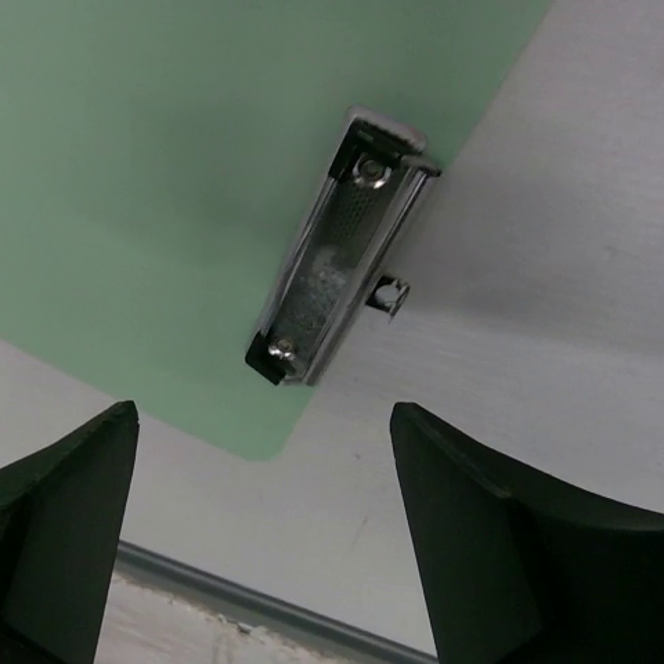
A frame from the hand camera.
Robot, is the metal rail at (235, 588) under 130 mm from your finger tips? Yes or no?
no
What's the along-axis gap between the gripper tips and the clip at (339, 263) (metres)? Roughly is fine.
0.05 m
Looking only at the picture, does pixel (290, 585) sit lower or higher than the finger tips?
lower
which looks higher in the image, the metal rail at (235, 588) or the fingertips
the fingertips
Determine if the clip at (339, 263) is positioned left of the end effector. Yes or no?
no
